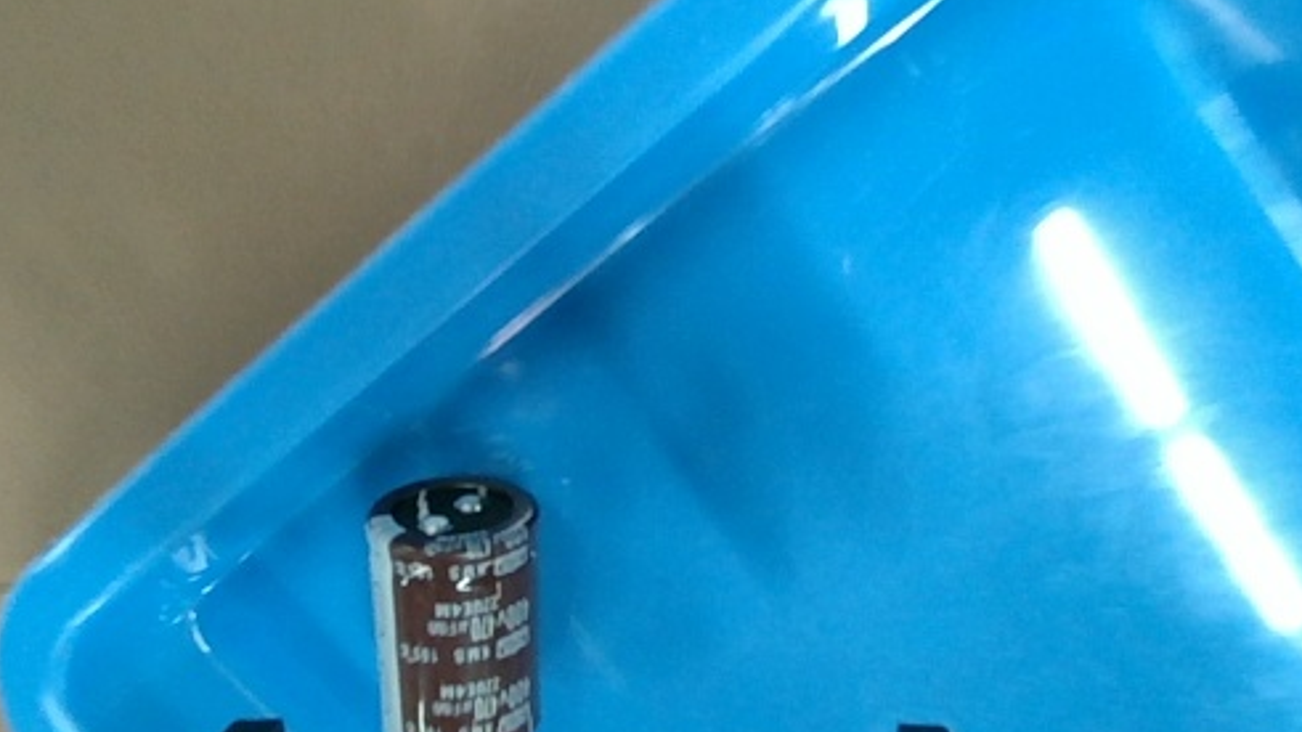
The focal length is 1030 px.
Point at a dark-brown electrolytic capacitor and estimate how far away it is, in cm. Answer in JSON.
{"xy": [454, 624], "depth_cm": 17.4}
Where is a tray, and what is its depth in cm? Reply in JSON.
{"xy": [993, 277], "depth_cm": 17.3}
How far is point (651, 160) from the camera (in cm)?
14.8
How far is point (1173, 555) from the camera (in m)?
0.185
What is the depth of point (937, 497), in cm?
18.7
